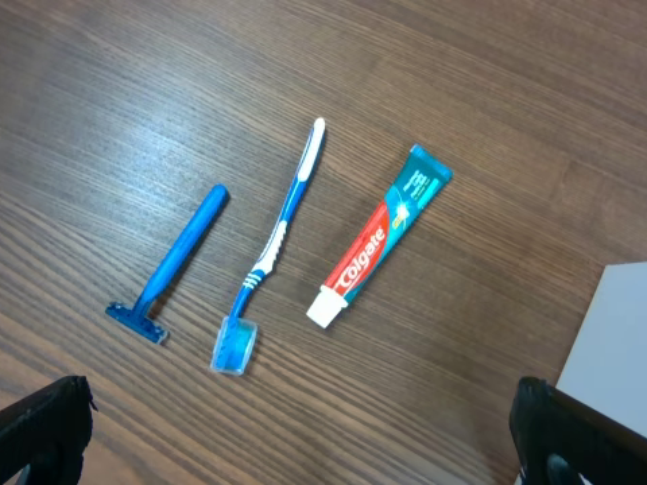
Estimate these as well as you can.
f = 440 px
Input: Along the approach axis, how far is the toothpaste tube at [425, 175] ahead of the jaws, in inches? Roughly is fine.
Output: 9
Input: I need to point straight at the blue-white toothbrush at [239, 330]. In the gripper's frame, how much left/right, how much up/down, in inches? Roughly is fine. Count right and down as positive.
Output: (-2, 4)
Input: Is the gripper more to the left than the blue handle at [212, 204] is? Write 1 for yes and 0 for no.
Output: 0
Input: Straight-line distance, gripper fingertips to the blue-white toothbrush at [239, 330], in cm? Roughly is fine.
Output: 20
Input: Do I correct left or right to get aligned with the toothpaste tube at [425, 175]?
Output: right
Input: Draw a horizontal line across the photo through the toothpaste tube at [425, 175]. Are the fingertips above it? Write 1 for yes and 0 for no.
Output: 0
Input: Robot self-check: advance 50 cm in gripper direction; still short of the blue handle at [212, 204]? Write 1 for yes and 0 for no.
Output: 0
